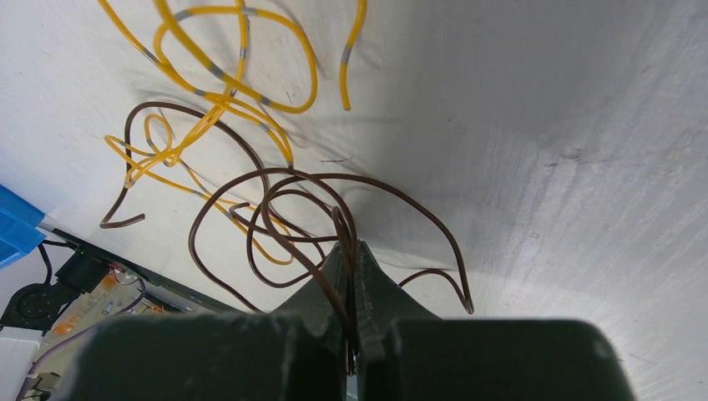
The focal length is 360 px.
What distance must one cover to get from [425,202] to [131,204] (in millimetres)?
245

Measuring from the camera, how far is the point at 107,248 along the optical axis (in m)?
0.54

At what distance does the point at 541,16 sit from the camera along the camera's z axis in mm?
60

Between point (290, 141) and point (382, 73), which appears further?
point (290, 141)

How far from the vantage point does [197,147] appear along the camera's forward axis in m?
0.15

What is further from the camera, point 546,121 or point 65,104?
point 65,104

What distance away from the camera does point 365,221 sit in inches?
5.53

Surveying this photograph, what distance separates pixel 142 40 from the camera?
0.11m

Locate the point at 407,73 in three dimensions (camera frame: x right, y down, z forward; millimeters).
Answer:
(12, -29, 80)

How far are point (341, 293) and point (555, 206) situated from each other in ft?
0.20

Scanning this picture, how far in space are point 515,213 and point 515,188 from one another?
11 mm

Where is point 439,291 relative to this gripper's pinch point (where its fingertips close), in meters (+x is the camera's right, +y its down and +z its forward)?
(0.039, 0.021, 0.012)

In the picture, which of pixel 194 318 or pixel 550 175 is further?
pixel 550 175

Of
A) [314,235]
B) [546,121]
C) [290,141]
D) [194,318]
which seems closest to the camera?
[194,318]

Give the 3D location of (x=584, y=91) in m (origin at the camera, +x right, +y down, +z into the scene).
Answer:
(0.043, -0.021, 0.067)

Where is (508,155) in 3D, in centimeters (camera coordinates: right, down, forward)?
(3.7, -1.2, 8.7)

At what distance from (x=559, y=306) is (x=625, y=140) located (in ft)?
0.27

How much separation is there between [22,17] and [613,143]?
187 mm

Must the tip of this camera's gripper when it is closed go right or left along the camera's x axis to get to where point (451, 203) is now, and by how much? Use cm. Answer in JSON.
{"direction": "right", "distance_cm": 3.1}

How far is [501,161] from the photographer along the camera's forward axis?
8.9cm

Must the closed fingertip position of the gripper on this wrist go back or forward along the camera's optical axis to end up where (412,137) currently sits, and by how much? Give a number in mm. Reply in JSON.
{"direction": "back", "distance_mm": 54}

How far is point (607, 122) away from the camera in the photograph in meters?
0.07

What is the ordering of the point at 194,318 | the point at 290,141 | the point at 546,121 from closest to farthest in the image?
the point at 194,318, the point at 546,121, the point at 290,141

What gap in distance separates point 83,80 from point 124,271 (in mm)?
588

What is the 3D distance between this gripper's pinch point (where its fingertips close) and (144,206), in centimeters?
18.8

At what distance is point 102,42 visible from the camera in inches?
4.68

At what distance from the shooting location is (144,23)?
0.10m
